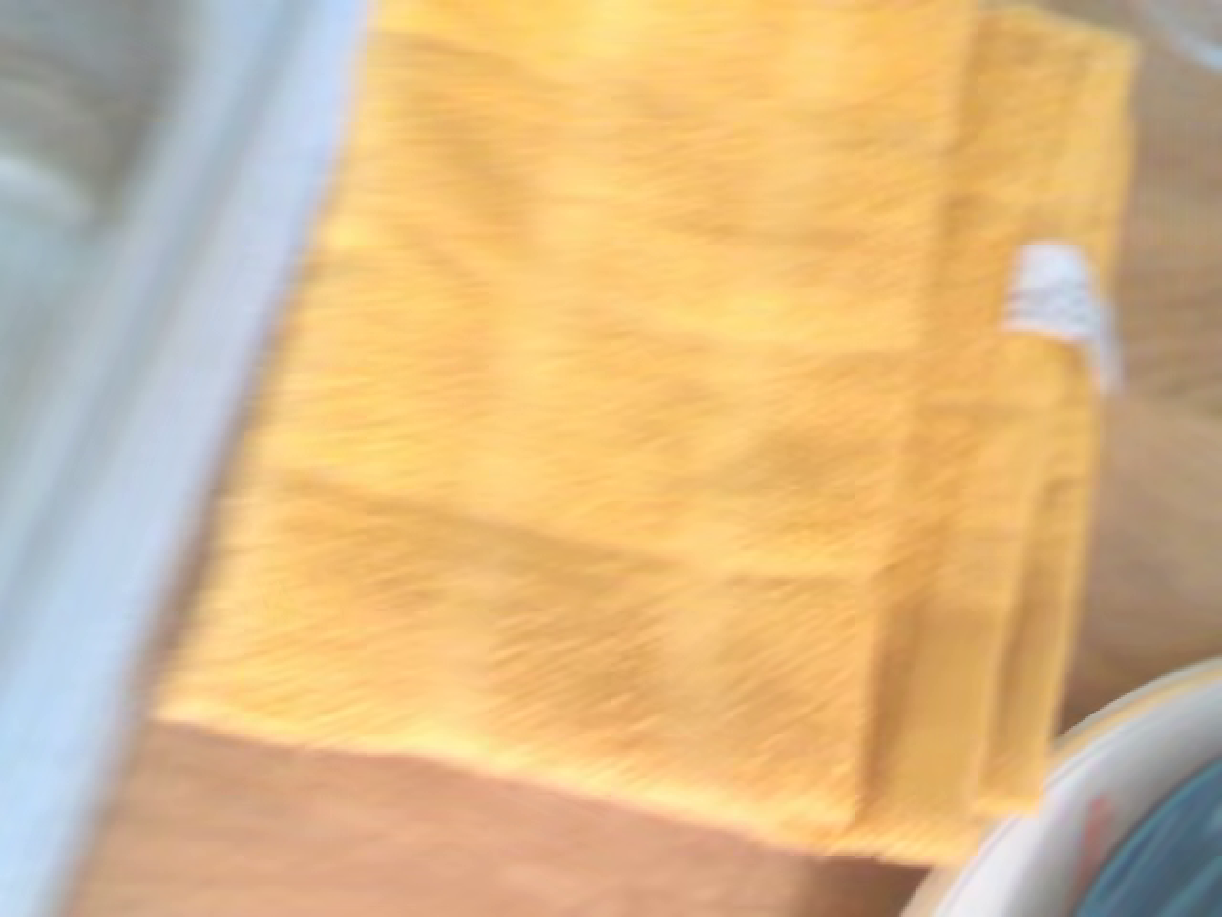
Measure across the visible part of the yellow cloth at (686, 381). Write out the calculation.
Real span: about 19.0 cm
Endpoints: (295, 302), (1094, 465)
Span in the image = sqrt((1094 - 295)^2 + (465 - 302)^2) = 815 px
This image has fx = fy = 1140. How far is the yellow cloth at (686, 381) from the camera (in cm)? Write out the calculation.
Distance = focal length * real span / span in the image = 1140 * 19.0 / 815 = 26.6 cm
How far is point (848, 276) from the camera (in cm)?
27.5
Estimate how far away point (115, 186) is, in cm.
24.4
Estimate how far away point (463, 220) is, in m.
0.257
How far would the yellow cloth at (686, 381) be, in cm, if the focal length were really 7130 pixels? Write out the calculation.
Distance = focal length * real span / span in the image = 7130 * 19.0 / 815 = 166.2 cm
